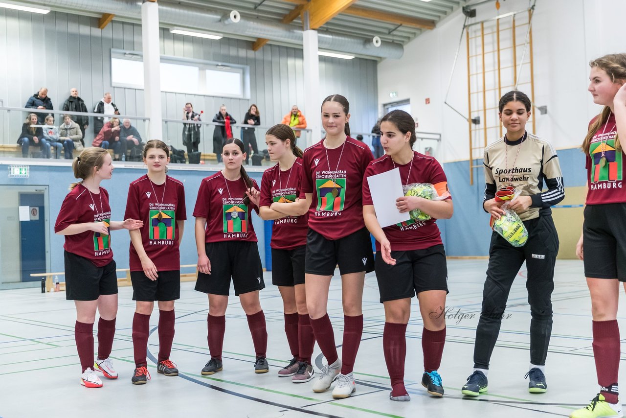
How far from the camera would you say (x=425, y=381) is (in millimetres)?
3523

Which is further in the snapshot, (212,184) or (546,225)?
(212,184)

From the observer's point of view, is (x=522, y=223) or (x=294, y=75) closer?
(x=522, y=223)

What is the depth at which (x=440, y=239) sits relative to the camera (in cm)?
359

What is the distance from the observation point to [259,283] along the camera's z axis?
443 centimetres

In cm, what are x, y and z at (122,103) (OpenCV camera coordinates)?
(-532, -297, 1738)

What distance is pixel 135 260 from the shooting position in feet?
14.1

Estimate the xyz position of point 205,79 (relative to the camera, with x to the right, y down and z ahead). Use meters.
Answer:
(-3.29, -3.95, 18.94)

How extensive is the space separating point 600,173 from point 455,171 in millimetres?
17182

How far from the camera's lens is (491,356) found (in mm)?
4562

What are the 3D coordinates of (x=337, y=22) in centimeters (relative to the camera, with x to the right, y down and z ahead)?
(76, -587, 1958)

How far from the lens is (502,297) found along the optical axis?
11.8 ft

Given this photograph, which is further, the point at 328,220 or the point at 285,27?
the point at 285,27

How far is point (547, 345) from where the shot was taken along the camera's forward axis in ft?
12.0

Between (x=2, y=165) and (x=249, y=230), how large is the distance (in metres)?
10.2

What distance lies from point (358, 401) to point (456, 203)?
680 inches

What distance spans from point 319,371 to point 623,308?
13.6ft

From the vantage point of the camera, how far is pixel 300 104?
68.9ft

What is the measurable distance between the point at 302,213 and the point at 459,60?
56.0 ft

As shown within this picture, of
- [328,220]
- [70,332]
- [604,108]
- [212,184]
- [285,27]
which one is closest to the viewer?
[604,108]

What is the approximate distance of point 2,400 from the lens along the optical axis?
3.75 m

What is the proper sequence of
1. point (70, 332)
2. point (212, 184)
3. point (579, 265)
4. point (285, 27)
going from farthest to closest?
point (285, 27), point (579, 265), point (70, 332), point (212, 184)

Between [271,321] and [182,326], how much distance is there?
969 mm
